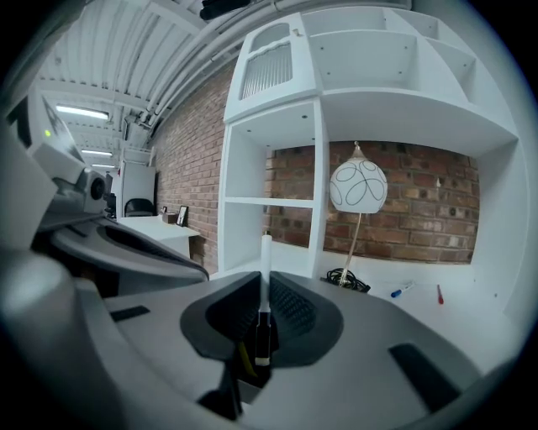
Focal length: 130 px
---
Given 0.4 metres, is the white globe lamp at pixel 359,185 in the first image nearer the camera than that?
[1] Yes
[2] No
1
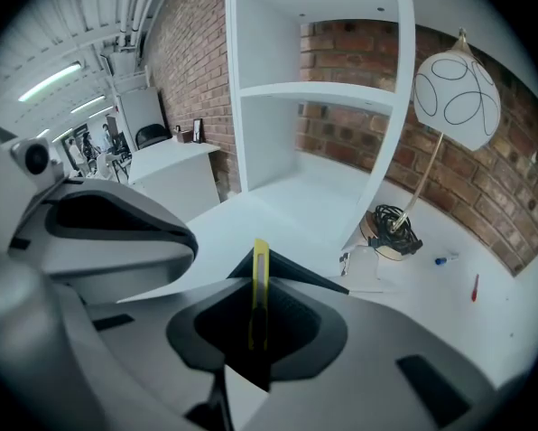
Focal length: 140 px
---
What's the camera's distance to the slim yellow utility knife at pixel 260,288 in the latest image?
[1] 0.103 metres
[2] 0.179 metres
1
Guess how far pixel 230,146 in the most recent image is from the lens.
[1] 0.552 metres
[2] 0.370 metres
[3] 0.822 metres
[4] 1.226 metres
3
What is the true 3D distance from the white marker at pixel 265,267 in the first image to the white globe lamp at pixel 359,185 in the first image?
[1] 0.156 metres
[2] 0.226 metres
2
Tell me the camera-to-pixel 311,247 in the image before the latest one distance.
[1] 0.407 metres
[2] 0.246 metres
2
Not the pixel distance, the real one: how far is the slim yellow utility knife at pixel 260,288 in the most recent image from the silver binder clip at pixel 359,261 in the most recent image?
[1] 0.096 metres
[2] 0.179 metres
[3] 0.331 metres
2
